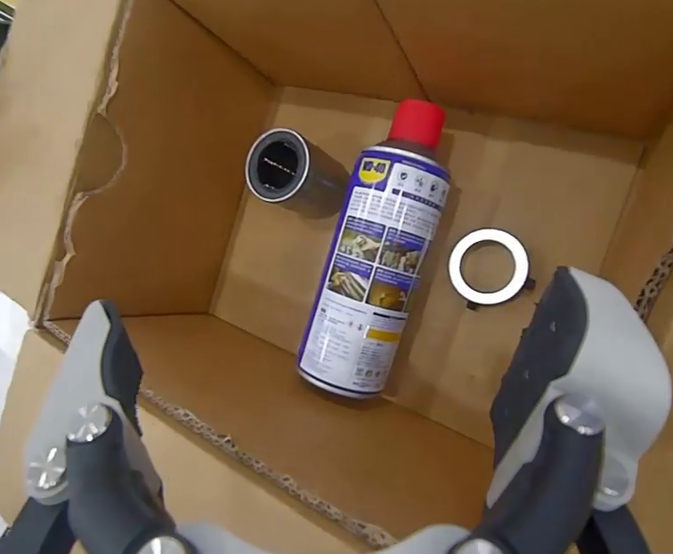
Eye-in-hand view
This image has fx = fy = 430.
* **larger camera distance the surface at column 616, row 526 or the cylinder at column 280, row 164:** The cylinder at column 280, row 164.
* **lens-to-can at column 376, row 243 distance:** 26.6 centimetres.
* **depth reading for the surface at column 644, row 309:** 14.2 centimetres.
* **the surface at column 220, row 439 depth estimate:** 20.4 centimetres.
* **the can at column 376, row 243 / the cylinder at column 280, row 164 distance:** 9.4 centimetres.
* **how much farther the surface at column 4, row 148 is than the surface at column 580, row 391:** 21.2 centimetres.
